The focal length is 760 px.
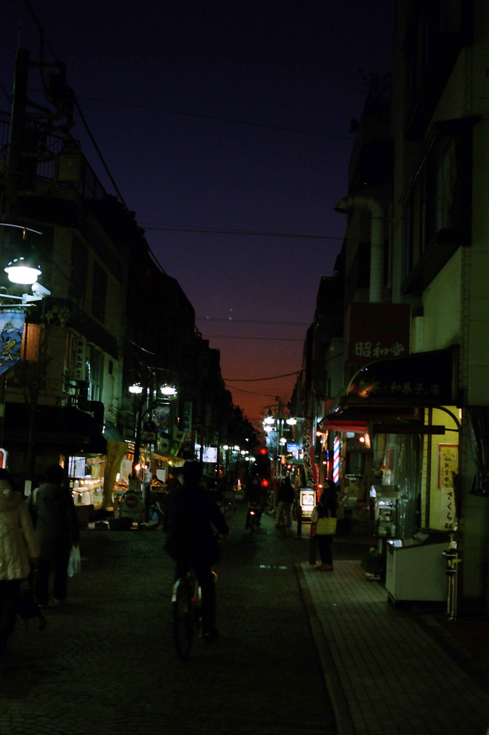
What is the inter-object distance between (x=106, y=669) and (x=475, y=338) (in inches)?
272

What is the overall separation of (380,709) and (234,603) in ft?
19.3

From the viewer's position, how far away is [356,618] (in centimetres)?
1059

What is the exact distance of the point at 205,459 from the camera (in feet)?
247

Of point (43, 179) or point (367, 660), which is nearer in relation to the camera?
point (367, 660)

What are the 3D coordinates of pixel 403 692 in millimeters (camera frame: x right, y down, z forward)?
(1420, 2896, 6766)

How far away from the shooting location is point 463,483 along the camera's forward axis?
10898mm

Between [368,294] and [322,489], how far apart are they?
1313 centimetres

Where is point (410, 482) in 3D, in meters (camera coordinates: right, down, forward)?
(3.29, 2.28, 15.06)

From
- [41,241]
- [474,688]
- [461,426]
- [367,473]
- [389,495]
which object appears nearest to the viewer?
[474,688]

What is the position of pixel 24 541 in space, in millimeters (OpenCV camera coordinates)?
(-2324, 1841, 8000)

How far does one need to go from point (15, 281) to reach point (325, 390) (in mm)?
33245

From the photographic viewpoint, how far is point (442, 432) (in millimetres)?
12281

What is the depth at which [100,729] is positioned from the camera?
572 cm

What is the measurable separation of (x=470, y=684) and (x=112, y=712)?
10.8ft

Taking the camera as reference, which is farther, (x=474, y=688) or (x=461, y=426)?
(x=461, y=426)

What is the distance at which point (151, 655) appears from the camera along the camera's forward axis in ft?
26.6

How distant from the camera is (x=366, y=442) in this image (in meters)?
28.2

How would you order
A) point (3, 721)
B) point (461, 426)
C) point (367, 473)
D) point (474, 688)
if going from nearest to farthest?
1. point (3, 721)
2. point (474, 688)
3. point (461, 426)
4. point (367, 473)

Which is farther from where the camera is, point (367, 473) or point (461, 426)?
point (367, 473)

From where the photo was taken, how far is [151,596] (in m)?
12.1

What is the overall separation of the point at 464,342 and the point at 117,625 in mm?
6267

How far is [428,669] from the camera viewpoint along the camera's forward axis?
7613 millimetres
